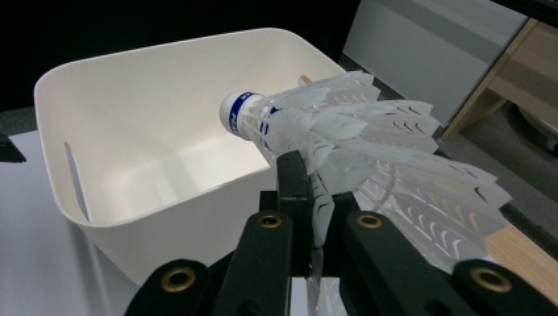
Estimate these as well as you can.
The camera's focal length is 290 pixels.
camera-to-point [498, 61] distance (centimetres) = 111.8
point [512, 184] to point [244, 24] straight line (centimetres) = 138.6
larger camera distance point [488, 128] or point [512, 184] = point [488, 128]
point [399, 199] distance from viewpoint (centimetres) = 11.0
